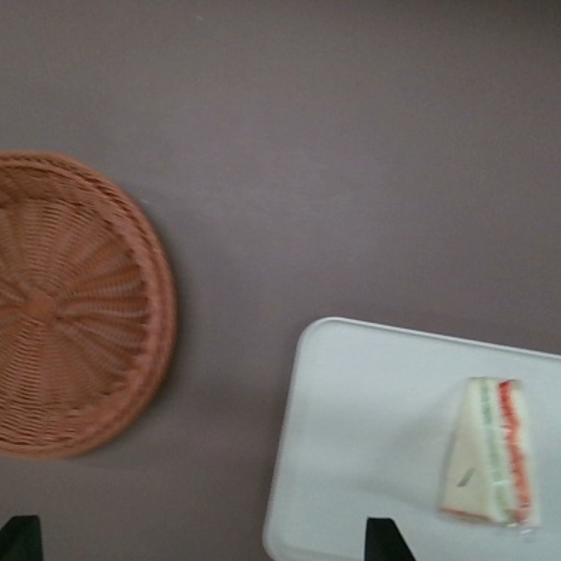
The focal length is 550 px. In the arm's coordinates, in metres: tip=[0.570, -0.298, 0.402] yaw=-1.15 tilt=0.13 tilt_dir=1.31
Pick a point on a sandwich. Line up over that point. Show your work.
Sandwich: pixel (489, 451)
Going straight down, the gripper lands at: (274, 365)
Offset right in the image ≈ 0.196 m
Offset up in the image ≈ -0.073 m
Image right, in the arm's axes = (cos(yaw), sin(yaw)) = (cos(-1.15), sin(-1.15)) = (0.408, -0.913)
Image up, in the arm's axes = (-sin(yaw), cos(yaw)) = (0.913, 0.408)
Move = offset right × image right + offset up × image up = 0.196 × (0.408, -0.913) + (-0.073) × (0.913, 0.408) = (0.013, -0.209) m
Target = tip + move = (0.570, -0.298) + (0.013, -0.209) = (0.583, -0.507) m
Length of the move = √(0.013² + (-0.209)²) = 0.209 m
Already lined up (within 0.02 m)? 0.209 ≥ 0.02, so no
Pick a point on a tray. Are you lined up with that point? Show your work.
Tray: pixel (359, 454)
Going straight down, the gripper lands at: (274, 365)
Offset right in the image ≈ 0.085 m
Offset up in the image ≈ -0.092 m
Image right, in the arm's axes = (cos(yaw), sin(yaw)) = (cos(-1.15), sin(-1.15)) = (0.408, -0.913)
Image up, in the arm's axes = (-sin(yaw), cos(yaw)) = (0.913, 0.408)
Move = offset right × image right + offset up × image up = 0.085 × (0.408, -0.913) + (-0.092) × (0.913, 0.408) = (-0.049, -0.115) m
Target = tip + move = (0.570, -0.298) + (-0.049, -0.115) = (0.521, -0.413) m
Length of the move = √((-0.049)² + (-0.115)²) = 0.125 m
Lined up (within 0.02 m)? 0.125 ≥ 0.02, so no
